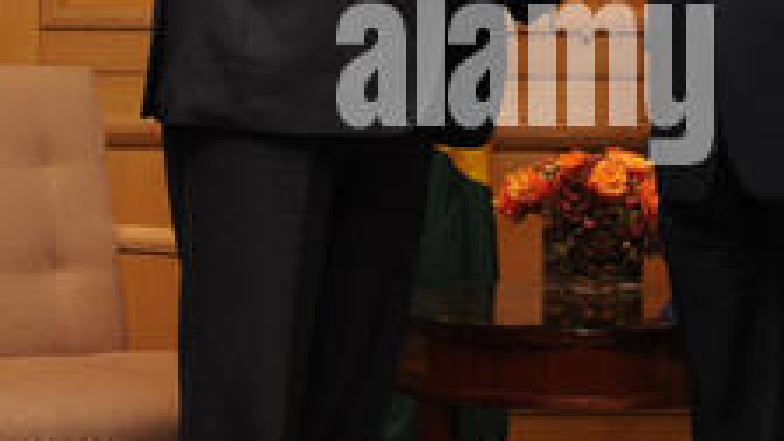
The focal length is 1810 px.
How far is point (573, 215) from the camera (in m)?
3.301
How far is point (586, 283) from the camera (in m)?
3.303
